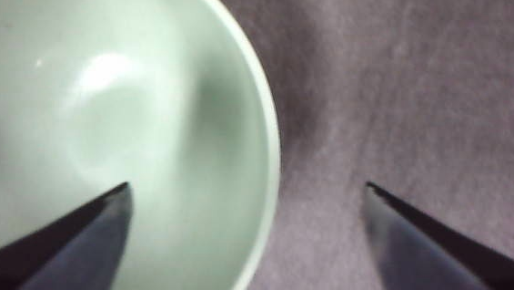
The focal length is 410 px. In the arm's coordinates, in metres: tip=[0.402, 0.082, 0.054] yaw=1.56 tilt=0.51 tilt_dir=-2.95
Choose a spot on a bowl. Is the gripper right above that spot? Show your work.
Bowl: pixel (105, 71)
Spot straight below the gripper: (247, 192)
Offset right in the picture ≈ -0.065 m
Offset up in the picture ≈ 0.048 m
Picture right, in the arm's axes = (cos(yaw), sin(yaw)) = (cos(1.56), sin(1.56)) = (0.011, 1.000)
Picture up, in the arm's axes = (-sin(yaw), cos(yaw)) = (-1.000, 0.011)
Move = offset right × picture right + offset up × picture up = -0.065 × (0.011, 1.000) + 0.048 × (-1.000, 0.011) = (-0.049, -0.064) m
New position = tip + move = (0.402, 0.082) + (-0.049, -0.064) = (0.353, 0.018) m
Length of the move = √((-0.049)² + (-0.064)²) = 0.081 m
Lined up (within 0.02 m)? 0.081 ≥ 0.02, so no
